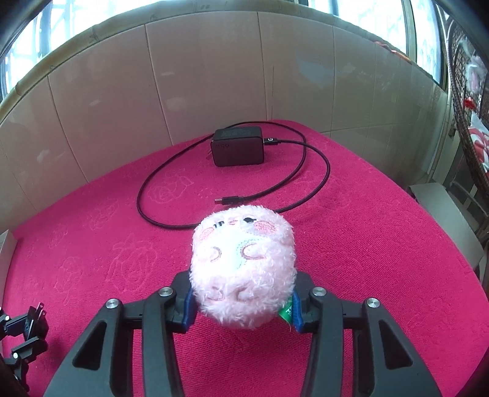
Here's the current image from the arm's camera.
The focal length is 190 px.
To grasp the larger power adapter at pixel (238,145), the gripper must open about seven centimetres.
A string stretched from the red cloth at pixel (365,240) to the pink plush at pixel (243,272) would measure thirteen centimetres.
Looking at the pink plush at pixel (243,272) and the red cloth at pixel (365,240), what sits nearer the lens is the pink plush.
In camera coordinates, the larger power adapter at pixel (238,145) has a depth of twenty-three centimetres.
